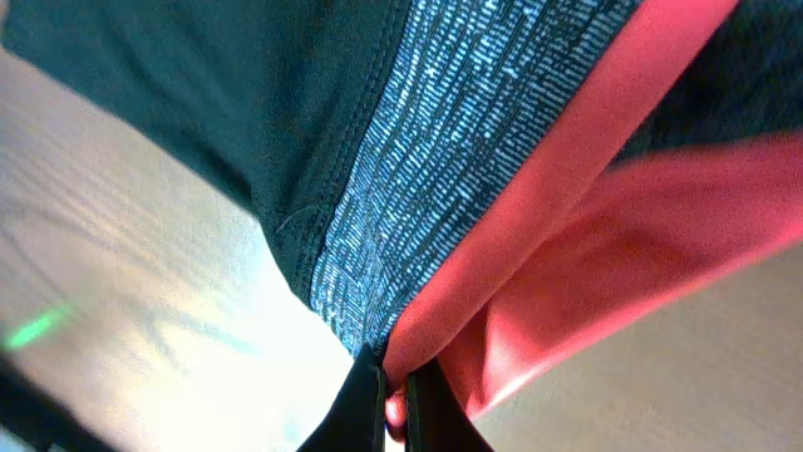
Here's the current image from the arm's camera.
> Report the horizontal and vertical correction that brings the gripper in line with the black fabric at (244,79).
left: 2.3 inches and up: 2.3 inches
> I need the approach-axis distance from the fingertips to the black fabric at (244,79).
3.5 inches
